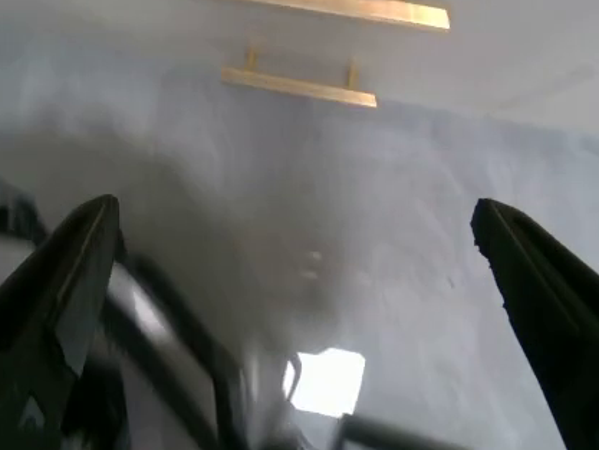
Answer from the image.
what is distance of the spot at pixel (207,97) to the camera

Approximately 60.3 cm.

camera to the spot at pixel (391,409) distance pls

Approximately 63.1 cm.

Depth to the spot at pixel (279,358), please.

Approximately 64.0 cm.

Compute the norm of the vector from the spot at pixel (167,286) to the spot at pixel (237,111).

Approximately 26.0 cm.

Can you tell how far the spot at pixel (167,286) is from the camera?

Approximately 64.5 cm.

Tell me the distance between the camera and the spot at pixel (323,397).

Approximately 65.0 cm.

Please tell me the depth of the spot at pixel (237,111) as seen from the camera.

Approximately 60.3 cm.

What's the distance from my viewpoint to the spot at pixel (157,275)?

Approximately 64.3 cm.

